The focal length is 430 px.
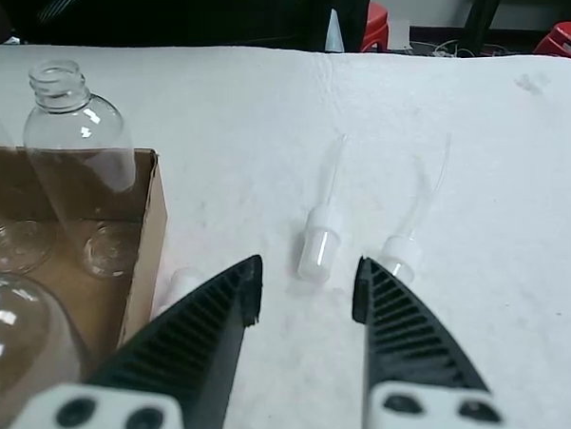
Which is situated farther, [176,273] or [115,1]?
[115,1]

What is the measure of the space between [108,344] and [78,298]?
0.036 m

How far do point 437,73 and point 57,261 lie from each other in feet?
1.241

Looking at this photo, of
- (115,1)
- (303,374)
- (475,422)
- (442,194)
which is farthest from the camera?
(115,1)

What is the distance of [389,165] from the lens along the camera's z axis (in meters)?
0.330

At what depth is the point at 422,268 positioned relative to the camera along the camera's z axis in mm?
265

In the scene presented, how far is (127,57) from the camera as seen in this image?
42.9 centimetres

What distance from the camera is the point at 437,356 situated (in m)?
0.089

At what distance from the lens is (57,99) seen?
0.537ft

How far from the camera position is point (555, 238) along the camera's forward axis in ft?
0.940

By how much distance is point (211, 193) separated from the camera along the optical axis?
0.300m

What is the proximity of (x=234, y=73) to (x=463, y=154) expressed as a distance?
22.2 cm

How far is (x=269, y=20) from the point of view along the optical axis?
1.751 feet

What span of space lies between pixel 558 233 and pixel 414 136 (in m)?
0.126

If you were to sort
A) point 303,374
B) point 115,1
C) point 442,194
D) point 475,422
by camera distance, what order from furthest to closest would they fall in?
point 115,1 > point 442,194 > point 303,374 > point 475,422

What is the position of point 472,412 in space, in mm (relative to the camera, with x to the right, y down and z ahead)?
(32, 33, 75)

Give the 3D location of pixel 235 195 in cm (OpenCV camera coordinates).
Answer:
(-3.5, -1.3, 29.9)

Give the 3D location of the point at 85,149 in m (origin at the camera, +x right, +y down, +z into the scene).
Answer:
(-0.083, -0.027, 0.176)

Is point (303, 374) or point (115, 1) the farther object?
point (115, 1)

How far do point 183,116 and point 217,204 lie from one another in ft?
0.368

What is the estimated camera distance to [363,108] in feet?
1.259
